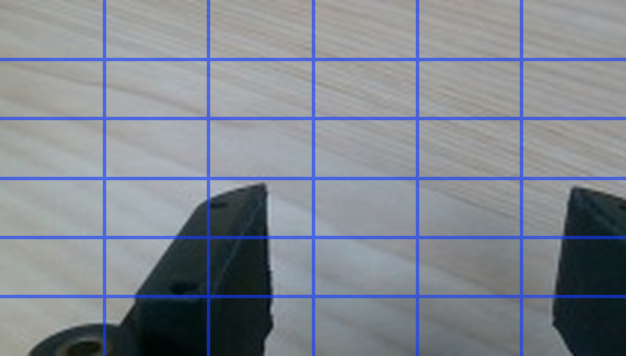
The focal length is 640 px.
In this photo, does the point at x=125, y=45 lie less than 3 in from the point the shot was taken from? No
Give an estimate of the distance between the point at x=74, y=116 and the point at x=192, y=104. ~1.3 in
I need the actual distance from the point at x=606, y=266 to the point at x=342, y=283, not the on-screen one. ~2.7 in
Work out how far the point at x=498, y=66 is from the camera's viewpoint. ~6.8 in
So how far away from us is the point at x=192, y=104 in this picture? ~6.9 in
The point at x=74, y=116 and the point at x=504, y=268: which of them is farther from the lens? The point at x=74, y=116
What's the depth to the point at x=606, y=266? ~3.3 in
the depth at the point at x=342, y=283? ~5.7 in
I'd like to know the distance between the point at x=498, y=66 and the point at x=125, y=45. ~4.2 in
